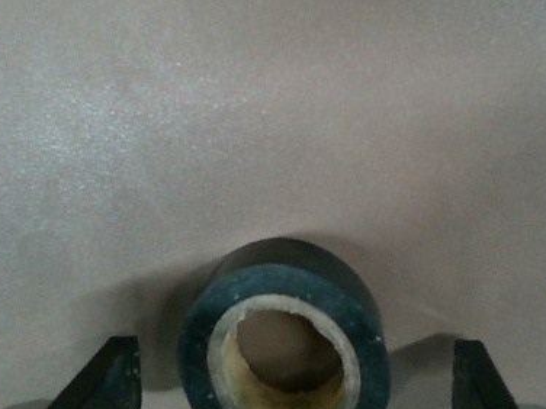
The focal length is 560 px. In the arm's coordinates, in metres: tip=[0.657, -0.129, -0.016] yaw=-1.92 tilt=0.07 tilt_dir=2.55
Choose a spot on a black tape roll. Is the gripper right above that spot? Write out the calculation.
Black tape roll: at (285, 372)
Going straight down, the gripper lands at: (295, 378)
Gap right in the image ≈ -0.001 m
Gap up in the image ≈ 0.009 m
Image right, in the arm's axes = (cos(yaw), sin(yaw)) = (cos(-1.92), sin(-1.92)) = (-0.342, -0.940)
Image up, in the arm's axes = (-sin(yaw), cos(yaw)) = (0.940, -0.342)
Move = gap right · image right + gap up · image up = -0.001 · (-0.342, -0.940) + 0.009 · (0.940, -0.342) = (0.009, -0.002) m
Goal = tip + move = (0.657, -0.129) + (0.009, -0.002) = (0.666, -0.131) m
Distance to move = √(0.009² + (-0.002)²) = 0.009 m
Lined up (within 0.02 m)? 0.009 < 0.02, so yes
